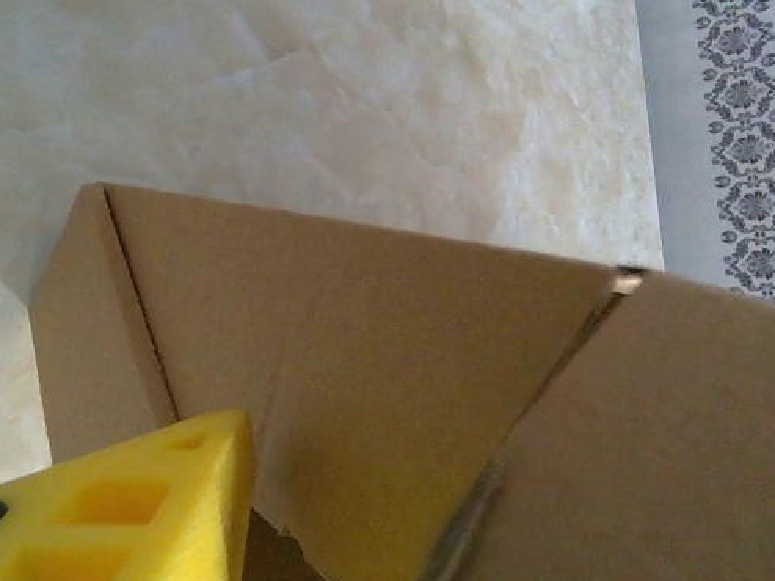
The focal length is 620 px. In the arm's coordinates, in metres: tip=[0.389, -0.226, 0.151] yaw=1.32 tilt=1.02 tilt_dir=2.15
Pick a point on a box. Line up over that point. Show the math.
Box: pixel (665, 420)
Spot straight below the gripper: (349, 442)
Offset right in the picture ≈ -0.006 m (as if seen from straight overhead; perspective puts the point's pixel right of the landing spot)
Offset up in the picture ≈ 0.006 m
Picture right, in the arm's axes = (cos(yaw), sin(yaw)) = (cos(1.32), sin(1.32)) = (0.248, 0.969)
Picture up, in the arm's axes = (-sin(yaw), cos(yaw)) = (-0.969, 0.248)
Move = offset right · picture right + offset up · picture up = -0.006 · (0.248, 0.969) + 0.006 · (-0.969, 0.248) = (-0.007, -0.004) m
Target = tip + move = (0.389, -0.226) + (-0.007, -0.004) = (0.382, -0.230) m
Distance to move = √((-0.007)² + (-0.004)²) = 0.008 m
Already lined up (within 0.02 m)? 0.008 < 0.02, so yes
